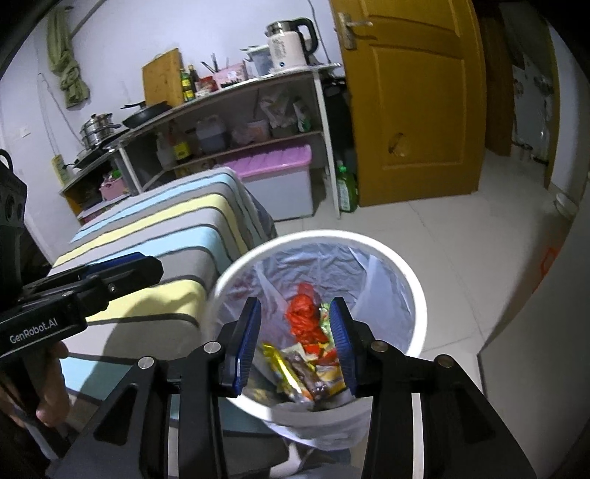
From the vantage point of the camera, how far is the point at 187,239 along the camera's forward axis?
0.949 feet

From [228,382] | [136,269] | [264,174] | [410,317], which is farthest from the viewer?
[264,174]

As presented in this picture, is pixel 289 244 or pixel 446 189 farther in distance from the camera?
pixel 446 189

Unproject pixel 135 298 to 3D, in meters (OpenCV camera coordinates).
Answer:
(-0.189, 0.061, 0.220)

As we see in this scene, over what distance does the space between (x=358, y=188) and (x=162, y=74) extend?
4.465 ft

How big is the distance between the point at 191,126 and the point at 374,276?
1341mm

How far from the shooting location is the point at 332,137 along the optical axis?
1.061 m

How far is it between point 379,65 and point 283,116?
22.15 inches

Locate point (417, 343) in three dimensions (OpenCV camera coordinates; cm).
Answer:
(10.9, 8.4, 16.4)

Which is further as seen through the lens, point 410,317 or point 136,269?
point 410,317

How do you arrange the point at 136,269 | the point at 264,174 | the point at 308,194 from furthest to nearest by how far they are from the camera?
1. the point at 308,194
2. the point at 264,174
3. the point at 136,269

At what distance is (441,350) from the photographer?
0.543 meters

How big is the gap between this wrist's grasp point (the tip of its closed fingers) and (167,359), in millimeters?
127

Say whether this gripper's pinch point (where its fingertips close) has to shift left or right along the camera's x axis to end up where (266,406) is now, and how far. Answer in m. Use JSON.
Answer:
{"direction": "left", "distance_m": 0.023}

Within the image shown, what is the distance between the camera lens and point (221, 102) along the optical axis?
1083 millimetres

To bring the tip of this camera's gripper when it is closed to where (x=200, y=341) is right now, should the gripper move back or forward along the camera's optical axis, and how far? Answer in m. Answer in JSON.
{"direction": "forward", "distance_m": 0.062}

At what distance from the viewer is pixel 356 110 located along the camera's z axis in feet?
2.713

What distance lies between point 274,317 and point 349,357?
0.294 metres

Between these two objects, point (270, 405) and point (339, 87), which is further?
point (339, 87)

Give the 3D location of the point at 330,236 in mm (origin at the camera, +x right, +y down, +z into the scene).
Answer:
(50, -15, 306)

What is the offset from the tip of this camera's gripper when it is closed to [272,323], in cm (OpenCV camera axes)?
(-3.5, 8.6, 22.4)

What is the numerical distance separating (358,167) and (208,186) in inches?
31.60

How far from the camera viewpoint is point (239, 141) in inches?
44.39

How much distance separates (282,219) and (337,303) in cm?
109.2

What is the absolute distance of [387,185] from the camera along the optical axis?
1.063 m

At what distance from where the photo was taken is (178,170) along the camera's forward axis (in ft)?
4.174

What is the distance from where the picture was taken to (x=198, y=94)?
924 millimetres
